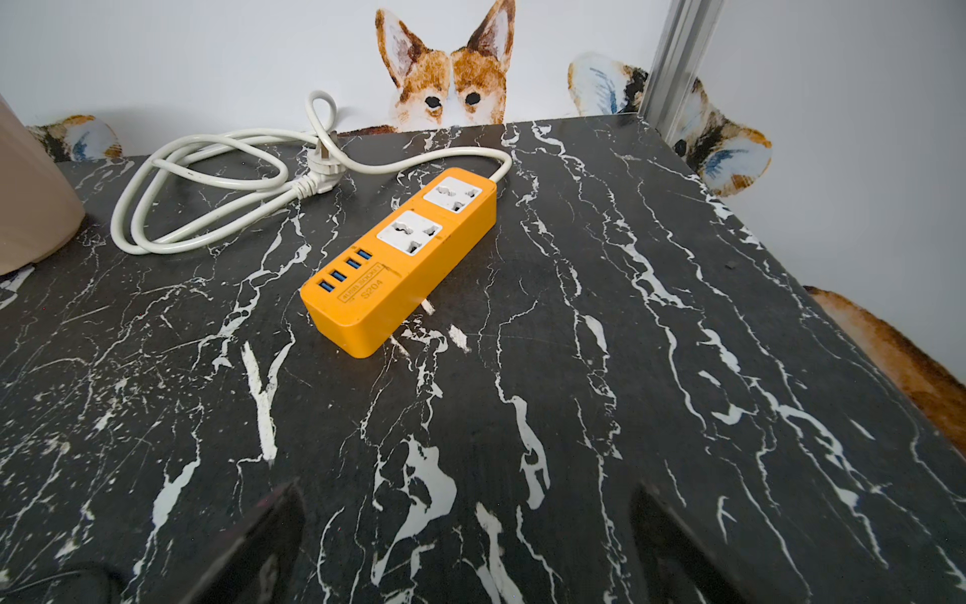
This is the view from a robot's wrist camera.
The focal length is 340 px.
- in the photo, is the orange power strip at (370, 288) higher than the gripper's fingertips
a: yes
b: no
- a
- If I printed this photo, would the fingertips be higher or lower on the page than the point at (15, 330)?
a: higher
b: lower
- b
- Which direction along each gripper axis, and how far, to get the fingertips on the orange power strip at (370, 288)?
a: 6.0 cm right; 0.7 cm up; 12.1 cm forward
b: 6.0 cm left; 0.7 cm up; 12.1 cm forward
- b
